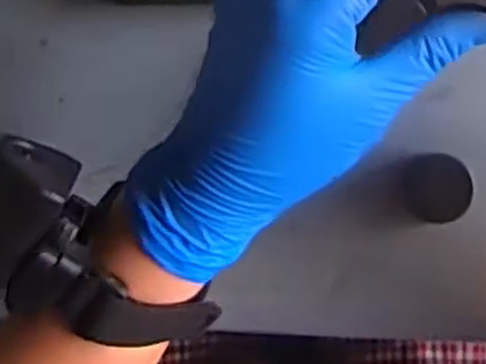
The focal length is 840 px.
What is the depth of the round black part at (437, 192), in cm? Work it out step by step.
Edge pixels: (402, 188), (473, 188)
Real size ≈ 3.5 cm
Size in pixels = 473 - 402 = 71 px
Distance = focal length × real size / size in pixels = 840 × 3.5 / 71 = 41.4 cm
